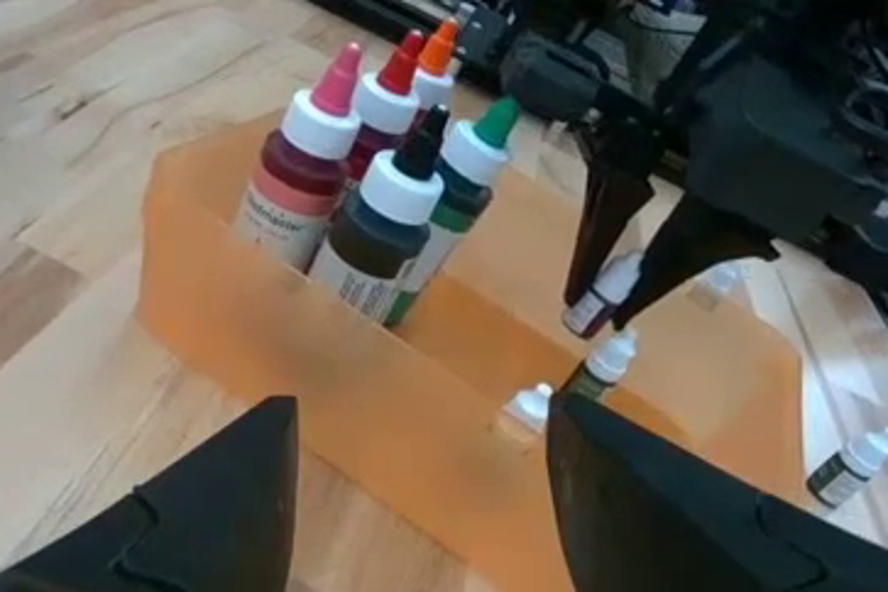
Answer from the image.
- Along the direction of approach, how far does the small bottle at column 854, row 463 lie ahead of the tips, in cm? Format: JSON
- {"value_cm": 25.5}
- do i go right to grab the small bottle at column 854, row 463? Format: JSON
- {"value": true}
